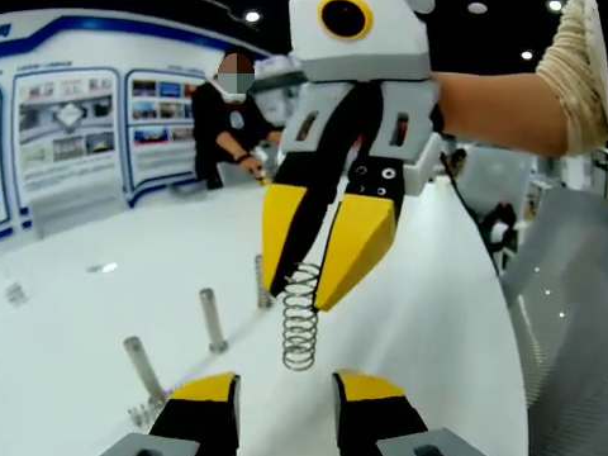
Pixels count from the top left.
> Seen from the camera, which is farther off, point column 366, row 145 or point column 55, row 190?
point column 55, row 190
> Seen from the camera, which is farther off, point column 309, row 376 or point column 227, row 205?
point column 227, row 205
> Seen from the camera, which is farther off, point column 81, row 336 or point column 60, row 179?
point column 60, row 179
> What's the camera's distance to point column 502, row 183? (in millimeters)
roughly 1037 mm
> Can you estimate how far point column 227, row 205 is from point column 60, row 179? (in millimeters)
roughly 1610 mm
